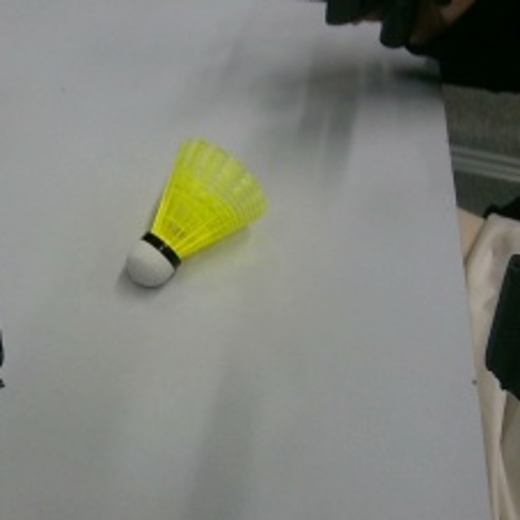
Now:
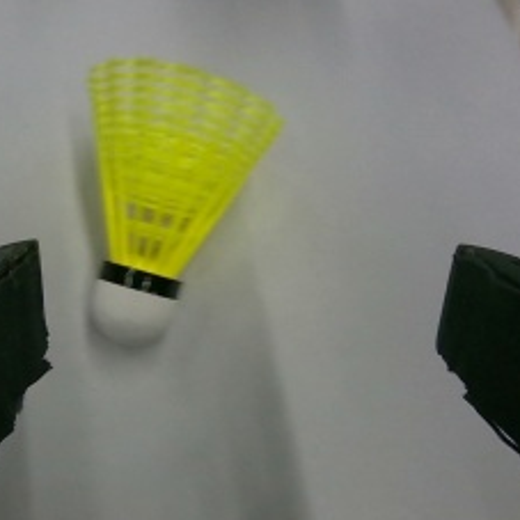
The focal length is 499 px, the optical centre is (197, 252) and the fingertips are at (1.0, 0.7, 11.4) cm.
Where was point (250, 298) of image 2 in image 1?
[218, 294]
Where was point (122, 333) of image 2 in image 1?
[139, 272]
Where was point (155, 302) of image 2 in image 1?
[163, 260]
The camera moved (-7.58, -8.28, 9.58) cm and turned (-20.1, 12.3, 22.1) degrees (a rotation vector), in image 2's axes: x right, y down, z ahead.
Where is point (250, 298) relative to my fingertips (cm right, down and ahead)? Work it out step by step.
Match in image 1: (218, 294)
Lens distortion: small
Without the rotation = (218, 294) rotated by (20.1, -12.3, -22.1) degrees = (91, 129)
Disparity in y = 129 - 298 = -169 px
Pixels from centre = 129 - 252 = -123 px
Depth = (focal length × move down - pixels from centre × move ahead) / disparity = (499 × (-8.28) - (-123) × 9.58) / (-169) = (-4131.72 - (-1178.34)) / (-169) = -2953.38 / (-169) = 17.5 cm
Right of the camera = (x - centre x) × depth / focal length = (250 - 197) × 17.5 / 499 = 1.9 cm
Down from the camera = (y - centre y) × depth / focal length = (298 - 252) × 17.5 / 499 = 1.6 cm
From the fingertips = (right, down, depth) - fingertips = (1.9, 1.6, 17.5) - (1.0, 0.7, 11.4) = (0.9, 0.9, 6.1) cm
Is that point where the fingertips would close? no
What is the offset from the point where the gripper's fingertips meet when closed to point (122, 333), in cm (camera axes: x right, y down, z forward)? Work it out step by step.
Match in image 1: (139, 272)
Lens distortion: small
Without the rotation = (139, 272) rotated by (20.1, -12.3, -22.1) degrees = (0, 137)
Disparity in y = 137 - 333 = -196 px
Pixels from centre = 137 - 252 = -115 px
Depth = (focal length × move down - pixels from centre × move ahead) / disparity = (499 × (-8.28) - (-115) × 9.58) / (-196) = (-4131.72 - (-1101.7)) / (-196) = -3030.02 / (-196) = 15.5 cm
Right of the camera = (x - centre x) × depth / focal length = (122 - 197) × 15.5 / 499 = -2.3 cm
Down from the camera = (y - centre y) × depth / focal length = (333 - 252) × 15.5 / 499 = 2.5 cm
From the fingertips = (right, down, depth) - fingertips = (-2.3, 2.5, 15.5) - (1.0, 0.7, 11.4) = (-3.3, 1.8, 4.1) cm
Is that point where the fingertips would close? no
